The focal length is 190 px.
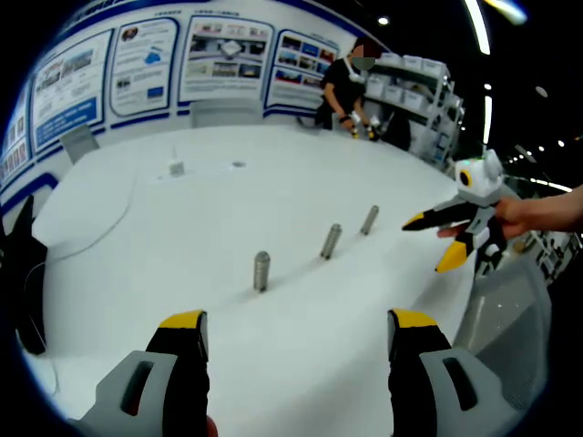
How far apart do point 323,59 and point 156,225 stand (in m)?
2.81

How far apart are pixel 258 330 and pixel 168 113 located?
7.061ft

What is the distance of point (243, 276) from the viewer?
22.7cm

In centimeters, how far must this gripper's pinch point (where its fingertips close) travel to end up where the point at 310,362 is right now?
9.0

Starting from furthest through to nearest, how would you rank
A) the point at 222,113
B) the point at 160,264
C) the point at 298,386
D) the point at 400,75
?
1. the point at 400,75
2. the point at 222,113
3. the point at 160,264
4. the point at 298,386

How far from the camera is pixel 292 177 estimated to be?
1.568 feet

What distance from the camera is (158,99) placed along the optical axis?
126.1 centimetres

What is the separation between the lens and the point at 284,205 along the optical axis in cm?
37.1

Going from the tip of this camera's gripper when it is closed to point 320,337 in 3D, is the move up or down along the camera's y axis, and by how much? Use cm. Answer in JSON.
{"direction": "down", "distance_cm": 6.4}

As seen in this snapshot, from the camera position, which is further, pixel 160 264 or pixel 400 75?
pixel 400 75

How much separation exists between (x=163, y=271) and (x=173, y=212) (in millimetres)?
130

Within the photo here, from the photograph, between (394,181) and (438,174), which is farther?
(438,174)

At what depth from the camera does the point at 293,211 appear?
0.36 m

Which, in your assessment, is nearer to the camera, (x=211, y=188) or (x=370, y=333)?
(x=370, y=333)

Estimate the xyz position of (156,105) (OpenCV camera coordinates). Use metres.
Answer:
(-1.378, -1.174, 1.286)

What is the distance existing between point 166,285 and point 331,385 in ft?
0.70

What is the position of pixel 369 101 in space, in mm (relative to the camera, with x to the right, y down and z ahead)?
(1266, -2057, 2633)

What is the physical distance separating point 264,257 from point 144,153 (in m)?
0.64

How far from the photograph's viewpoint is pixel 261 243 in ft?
0.91

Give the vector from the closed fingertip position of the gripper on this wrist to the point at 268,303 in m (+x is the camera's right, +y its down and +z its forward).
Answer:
(-0.033, 0.033, 0.088)

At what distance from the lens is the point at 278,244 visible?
28.4 centimetres

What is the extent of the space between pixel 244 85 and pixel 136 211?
2.08 meters

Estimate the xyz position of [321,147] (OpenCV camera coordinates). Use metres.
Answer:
(0.115, -0.326, 0.792)

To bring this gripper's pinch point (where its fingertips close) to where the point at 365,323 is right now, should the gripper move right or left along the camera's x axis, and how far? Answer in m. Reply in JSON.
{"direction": "right", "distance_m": 0.082}

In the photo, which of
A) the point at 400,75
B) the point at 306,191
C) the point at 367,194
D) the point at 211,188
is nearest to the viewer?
the point at 211,188

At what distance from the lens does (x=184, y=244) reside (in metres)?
0.24

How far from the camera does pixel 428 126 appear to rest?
5.230 ft
